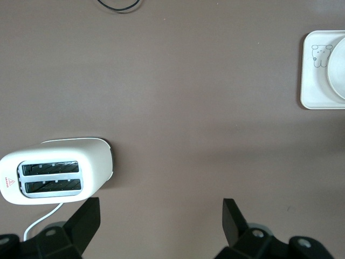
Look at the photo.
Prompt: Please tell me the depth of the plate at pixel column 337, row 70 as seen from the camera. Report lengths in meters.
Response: 0.603 meters, roughly.

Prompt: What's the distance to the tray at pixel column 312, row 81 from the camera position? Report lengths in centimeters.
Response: Approximately 60.3 centimeters.

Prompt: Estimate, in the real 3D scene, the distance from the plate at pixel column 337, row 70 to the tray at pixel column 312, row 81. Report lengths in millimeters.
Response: They're about 77 millimeters apart.

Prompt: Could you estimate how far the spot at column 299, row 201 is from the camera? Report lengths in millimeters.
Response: It's 643 millimeters away.

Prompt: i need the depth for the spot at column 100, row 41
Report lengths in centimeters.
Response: About 58.3 centimeters from the camera.

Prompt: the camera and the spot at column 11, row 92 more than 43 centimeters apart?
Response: Yes

